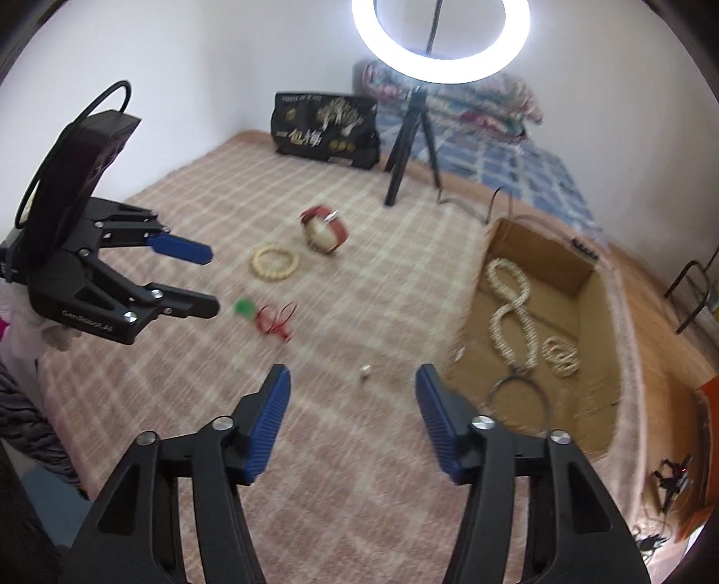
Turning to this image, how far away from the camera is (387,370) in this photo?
0.226 m

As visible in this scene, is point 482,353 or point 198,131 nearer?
point 482,353

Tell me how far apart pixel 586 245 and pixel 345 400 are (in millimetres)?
551

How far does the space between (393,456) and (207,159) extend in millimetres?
658

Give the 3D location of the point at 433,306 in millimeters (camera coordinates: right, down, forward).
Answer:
(81, 8, 275)

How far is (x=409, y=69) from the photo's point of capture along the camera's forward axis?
294 millimetres

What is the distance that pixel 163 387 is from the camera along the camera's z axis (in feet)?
0.643

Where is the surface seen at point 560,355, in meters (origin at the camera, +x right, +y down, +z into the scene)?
(0.222, 0.062, 0.233)

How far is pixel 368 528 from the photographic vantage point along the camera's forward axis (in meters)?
0.142

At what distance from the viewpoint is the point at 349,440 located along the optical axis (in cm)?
18.7

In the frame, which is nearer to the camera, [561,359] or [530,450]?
[530,450]

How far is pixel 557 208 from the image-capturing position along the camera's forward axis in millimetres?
533

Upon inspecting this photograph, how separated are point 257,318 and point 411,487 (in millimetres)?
199

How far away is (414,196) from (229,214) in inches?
11.60

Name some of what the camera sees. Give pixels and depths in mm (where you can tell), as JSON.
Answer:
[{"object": "long pearl rope", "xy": [508, 310]}, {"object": "cardboard box", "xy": [584, 288], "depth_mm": 270}, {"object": "small pearl coil", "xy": [562, 355], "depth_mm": 233}, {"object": "dark hoop", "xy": [517, 400]}]

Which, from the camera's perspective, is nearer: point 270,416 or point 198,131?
point 270,416

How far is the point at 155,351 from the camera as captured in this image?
21.8 cm

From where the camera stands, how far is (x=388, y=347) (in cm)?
24.2
